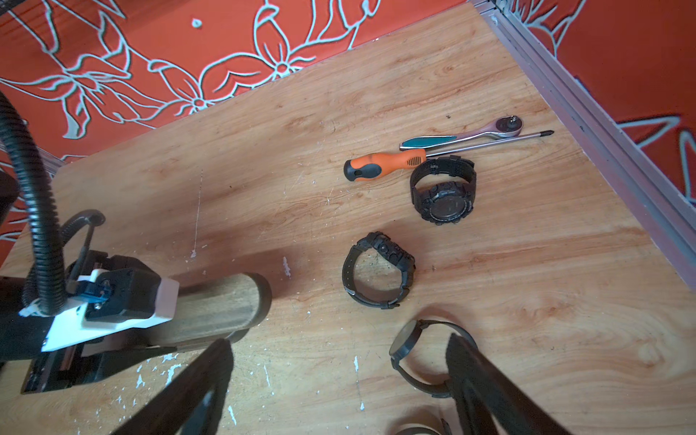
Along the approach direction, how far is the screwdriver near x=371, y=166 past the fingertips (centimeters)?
About 25.4 centimeters, forward only.

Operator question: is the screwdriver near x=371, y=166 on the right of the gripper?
yes

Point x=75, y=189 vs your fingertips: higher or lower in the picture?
In the picture, point x=75, y=189 appears higher than the fingertips.

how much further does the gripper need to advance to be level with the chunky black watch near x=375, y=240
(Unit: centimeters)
Around 15.4 centimeters forward.

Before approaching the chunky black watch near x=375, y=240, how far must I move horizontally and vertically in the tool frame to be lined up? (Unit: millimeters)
It's 35 millimeters to the right and 51 millimeters down.

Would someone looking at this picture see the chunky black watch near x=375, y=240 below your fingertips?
No.

